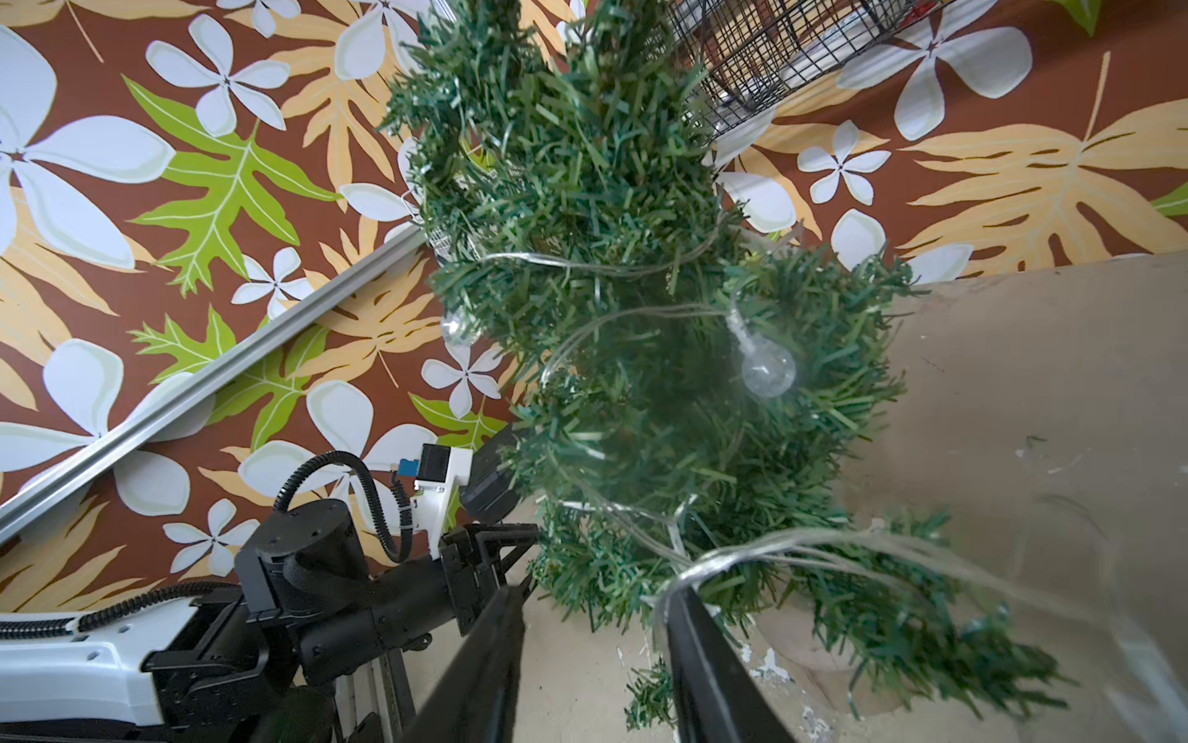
Input: How wide does the hand have to open to take the globe bulb located at (769, 367)?
Output: Approximately 0.7 in.
